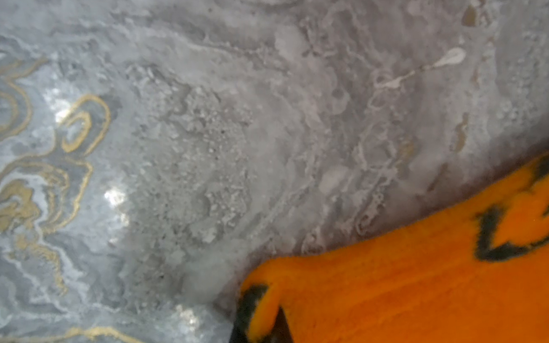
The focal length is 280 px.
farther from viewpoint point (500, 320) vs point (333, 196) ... Point (500, 320)
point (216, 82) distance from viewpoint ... 7.3 cm
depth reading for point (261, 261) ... 9.2 cm
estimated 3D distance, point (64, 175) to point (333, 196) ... 7.6 cm
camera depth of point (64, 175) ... 7.2 cm
